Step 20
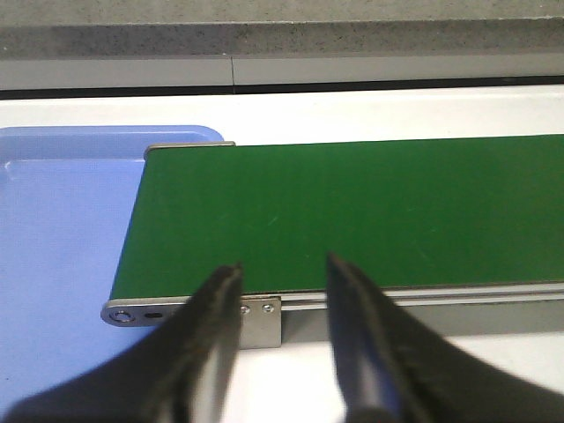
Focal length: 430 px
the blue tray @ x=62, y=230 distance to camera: 40.2 cm
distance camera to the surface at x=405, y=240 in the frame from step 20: 31.0 cm
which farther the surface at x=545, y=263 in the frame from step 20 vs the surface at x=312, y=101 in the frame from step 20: the surface at x=312, y=101 in the frame from step 20
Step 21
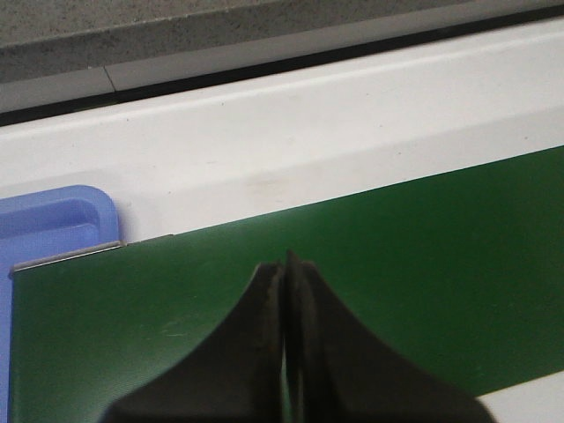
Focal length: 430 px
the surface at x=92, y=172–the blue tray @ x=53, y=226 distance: 6.0 cm
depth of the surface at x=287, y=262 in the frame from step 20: 29.7 cm
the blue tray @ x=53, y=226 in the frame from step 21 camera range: 37.2 cm
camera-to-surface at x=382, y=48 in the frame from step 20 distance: 51.9 cm
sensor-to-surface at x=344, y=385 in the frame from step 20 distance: 10.5 cm
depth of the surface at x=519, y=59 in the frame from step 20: 54.8 cm
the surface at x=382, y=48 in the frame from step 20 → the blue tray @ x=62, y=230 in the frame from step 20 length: 40.1 cm
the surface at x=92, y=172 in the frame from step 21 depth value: 40.4 cm
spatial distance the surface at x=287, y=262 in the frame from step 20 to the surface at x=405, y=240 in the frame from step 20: 8.7 cm
